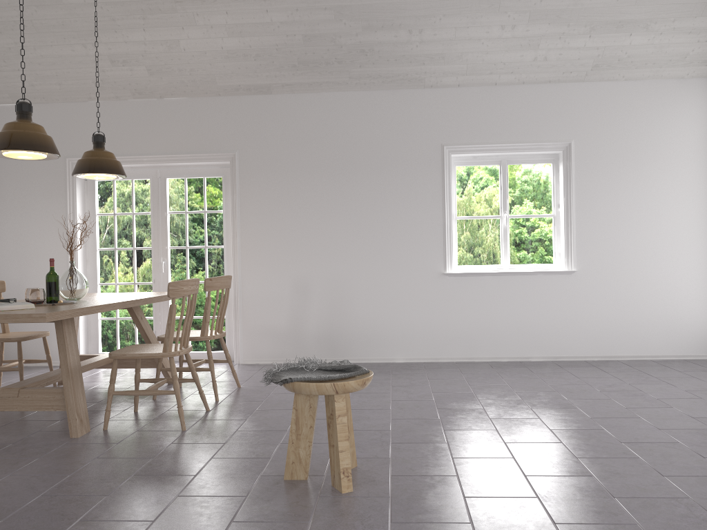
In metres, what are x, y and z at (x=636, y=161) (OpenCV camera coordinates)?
(2.67, -0.98, 5.78)

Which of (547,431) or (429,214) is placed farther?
(429,214)

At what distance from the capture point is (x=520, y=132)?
585 cm

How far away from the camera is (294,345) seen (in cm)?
599

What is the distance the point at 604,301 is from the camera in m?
5.81

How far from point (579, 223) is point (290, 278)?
2820 millimetres

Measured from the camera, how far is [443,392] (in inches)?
179

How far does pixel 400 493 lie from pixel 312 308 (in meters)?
3.48

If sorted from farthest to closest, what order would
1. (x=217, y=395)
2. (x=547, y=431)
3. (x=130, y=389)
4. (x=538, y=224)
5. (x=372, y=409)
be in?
(x=538, y=224) > (x=130, y=389) > (x=217, y=395) > (x=372, y=409) > (x=547, y=431)

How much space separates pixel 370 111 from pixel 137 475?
4104 mm

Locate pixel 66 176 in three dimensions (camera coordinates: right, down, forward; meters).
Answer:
(-2.87, -0.89, 6.12)

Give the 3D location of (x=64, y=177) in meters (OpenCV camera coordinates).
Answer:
(-2.89, -0.88, 6.13)

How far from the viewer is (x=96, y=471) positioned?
2953 mm

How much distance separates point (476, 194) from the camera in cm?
608

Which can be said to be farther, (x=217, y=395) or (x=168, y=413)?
(x=217, y=395)

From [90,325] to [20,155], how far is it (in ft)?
9.46

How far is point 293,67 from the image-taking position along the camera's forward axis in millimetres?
5718

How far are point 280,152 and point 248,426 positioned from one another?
309cm

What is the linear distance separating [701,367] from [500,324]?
175cm

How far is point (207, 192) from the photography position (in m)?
6.26

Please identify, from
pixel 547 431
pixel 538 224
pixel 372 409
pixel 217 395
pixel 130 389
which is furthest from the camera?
pixel 538 224

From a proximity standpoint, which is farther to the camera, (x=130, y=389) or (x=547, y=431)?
(x=130, y=389)

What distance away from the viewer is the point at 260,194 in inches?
236
